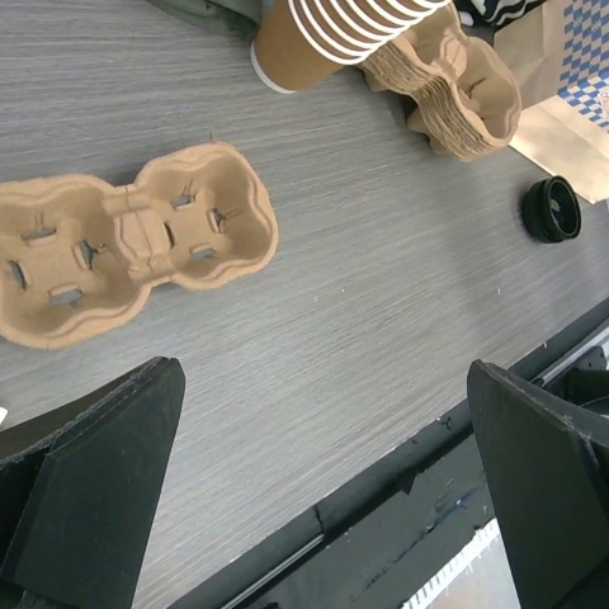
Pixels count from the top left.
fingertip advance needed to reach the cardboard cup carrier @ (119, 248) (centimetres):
16.4
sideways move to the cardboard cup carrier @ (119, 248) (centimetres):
left 14.0
